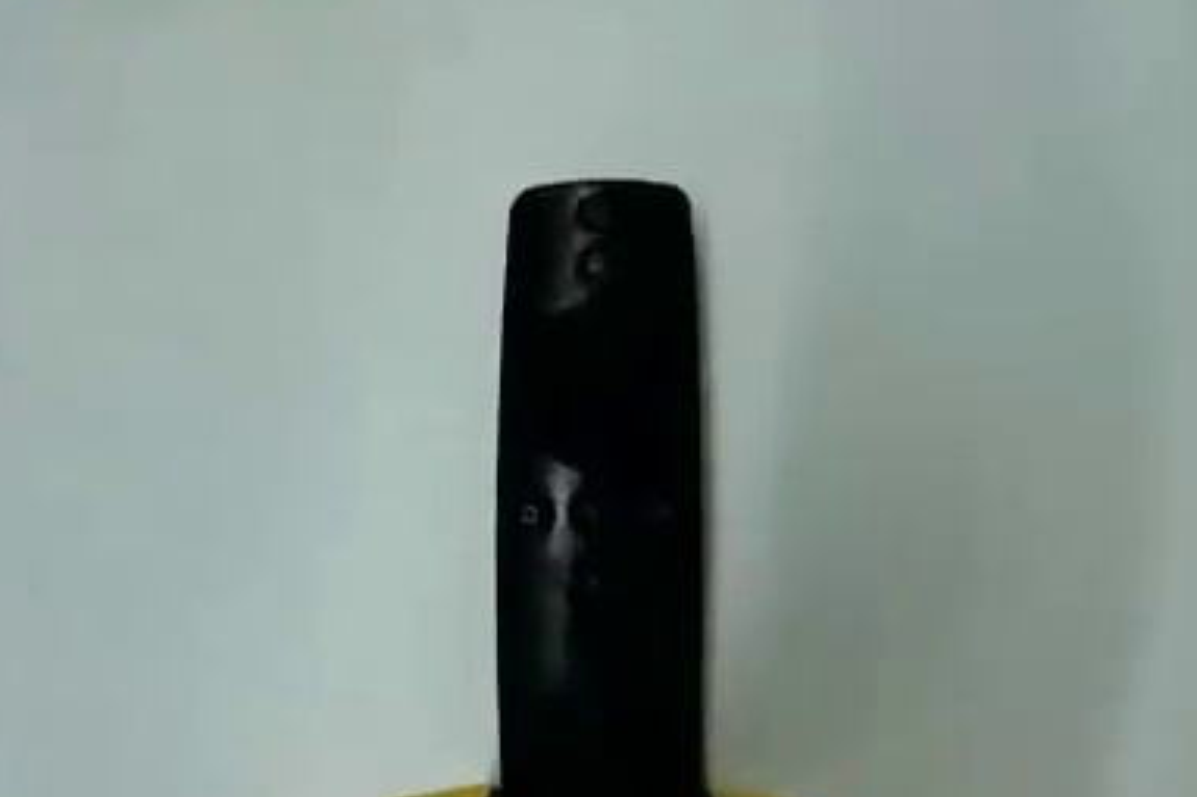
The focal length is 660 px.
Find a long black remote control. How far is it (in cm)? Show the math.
Location: (598, 532)
Edges: (498, 561), (704, 561)
Size in the image = 704 - 498 = 206 px
Real size ~ 3.6 cm
Distance from the camera = focal length * real size / size in the image = 660 * 3.6 / 206 = 11.5 cm
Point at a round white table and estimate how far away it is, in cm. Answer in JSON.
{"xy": [1048, 348], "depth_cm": 13.0}
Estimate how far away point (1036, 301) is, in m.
0.13
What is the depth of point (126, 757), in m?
0.13
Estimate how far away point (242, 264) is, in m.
0.14
